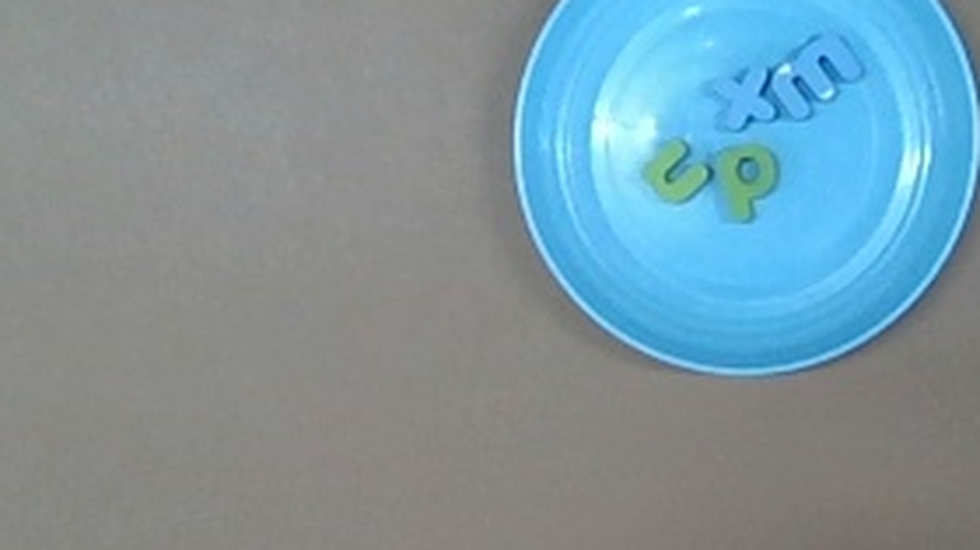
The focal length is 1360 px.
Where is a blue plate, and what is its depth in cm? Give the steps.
Location: (747, 106)
Opposite edges: (516, 140), (978, 140)
Apparent size = 978 − 516 = 462 px
Physical size ≈ 19.9 cm
Depth = focal length × physical size ÷ apparent size = 1360 × 19.9 ÷ 462 = 58.6 cm
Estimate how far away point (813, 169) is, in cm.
60.0
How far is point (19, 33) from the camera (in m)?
0.615
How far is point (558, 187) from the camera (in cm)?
59.8
